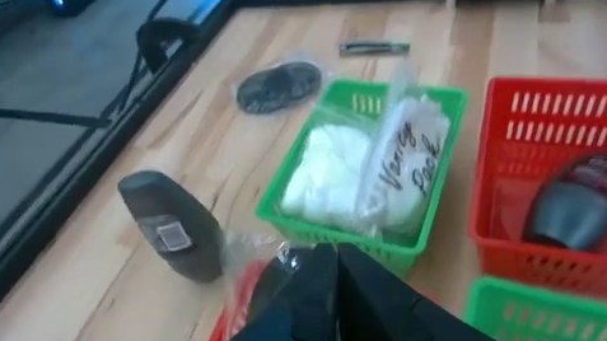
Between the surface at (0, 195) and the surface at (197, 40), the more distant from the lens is the surface at (0, 195).
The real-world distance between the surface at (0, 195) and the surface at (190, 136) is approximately 1926 mm.
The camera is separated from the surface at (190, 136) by 446 mm.
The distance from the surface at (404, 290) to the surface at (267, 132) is 356 mm.
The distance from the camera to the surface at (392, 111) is 250 mm.
